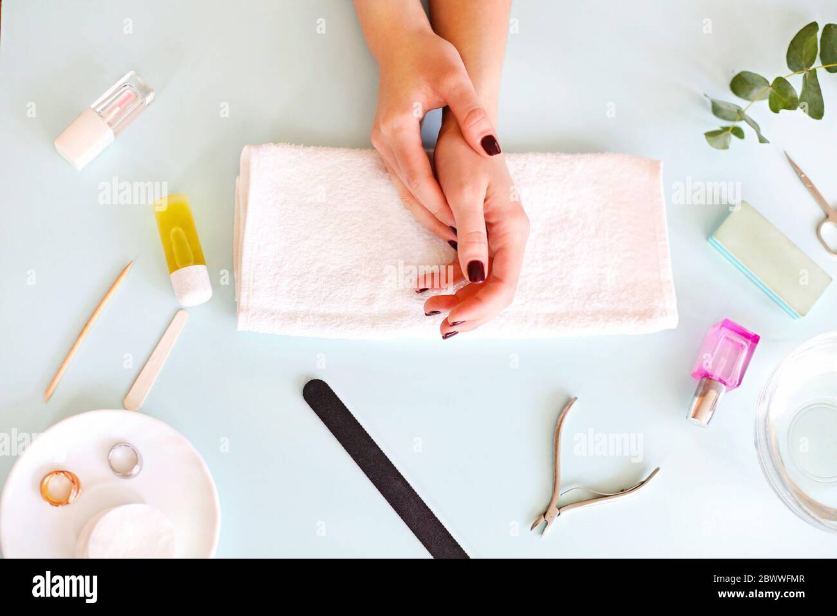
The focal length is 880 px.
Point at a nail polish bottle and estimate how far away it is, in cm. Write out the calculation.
Position in the image: (720, 367)
Opposite edges: (694, 423), (738, 325)
Size in pixels = sqrt((738 - 694)^2 + (423 - 325)^2) = 107 px
Physical size: about 8.0 cm
Distance from the camera = focal length * physical size / size in pixels = 880 * 8.0 / 107 = 65.8 cm
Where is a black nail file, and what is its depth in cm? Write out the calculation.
Position in the image: (381, 471)
Opposite edges: (307, 382), (452, 557)
Size in pixels = sqrt((452 - 307)^2 + (557 - 382)^2) = 227 px
Physical size: about 16.3 cm
Distance from the camera = focal length * physical size / size in pixels = 880 * 16.3 / 227 = 63.2 cm
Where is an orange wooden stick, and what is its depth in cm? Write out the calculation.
Position in the image: (84, 333)
Opposite edges: (44, 400), (132, 259)
Size in pixels = sqrt((132 - 44)^2 + (400 - 259)^2) = 166 px
Physical size: about 11.7 cm
Distance from the camera = focal length * physical size / size in pixels = 880 * 11.7 / 166 = 62.0 cm
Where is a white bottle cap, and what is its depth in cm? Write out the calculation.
Position in the image: (84, 139)
Opposite edges: (64, 158), (103, 120)
Size in pixels = sqrt((103 - 64)^2 + (158 - 120)^2) = 54 px
Physical size: about 3.9 cm
Distance from the camera = focal length * physical size / size in pixels = 880 * 3.9 / 54 = 63.6 cm
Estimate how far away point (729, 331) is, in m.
0.657
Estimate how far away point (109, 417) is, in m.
0.602
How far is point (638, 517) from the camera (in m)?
0.645
